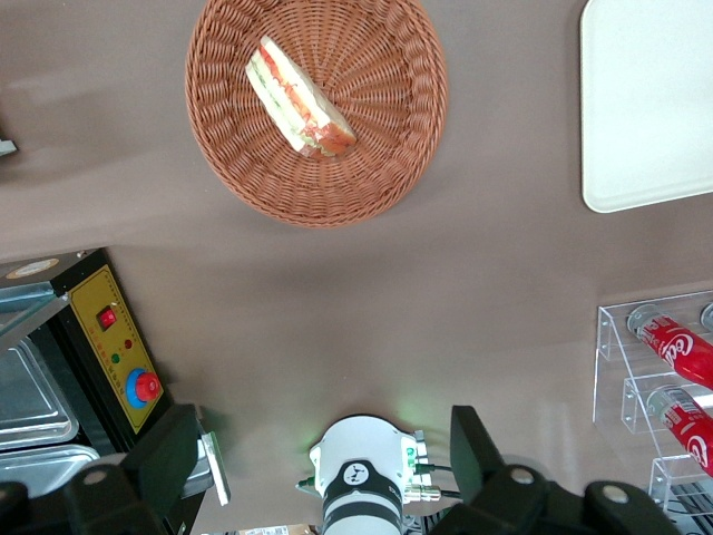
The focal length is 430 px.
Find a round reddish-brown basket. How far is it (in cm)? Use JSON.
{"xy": [372, 52], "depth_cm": 49.5}
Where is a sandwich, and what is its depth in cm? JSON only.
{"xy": [305, 117], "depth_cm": 42.6}
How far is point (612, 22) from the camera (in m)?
0.489
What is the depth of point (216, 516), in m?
0.855
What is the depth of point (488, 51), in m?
0.504
